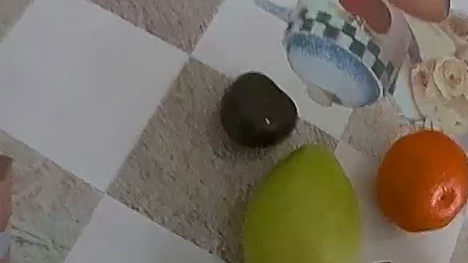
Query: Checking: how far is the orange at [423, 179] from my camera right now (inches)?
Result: 5.9 in
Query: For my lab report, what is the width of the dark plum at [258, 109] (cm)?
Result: 2.7 cm
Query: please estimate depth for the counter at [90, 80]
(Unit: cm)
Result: 18.0 cm
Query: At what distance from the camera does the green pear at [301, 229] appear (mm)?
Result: 135 mm
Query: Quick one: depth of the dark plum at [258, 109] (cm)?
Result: 16.1 cm
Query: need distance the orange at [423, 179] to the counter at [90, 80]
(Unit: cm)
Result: 12.7 cm
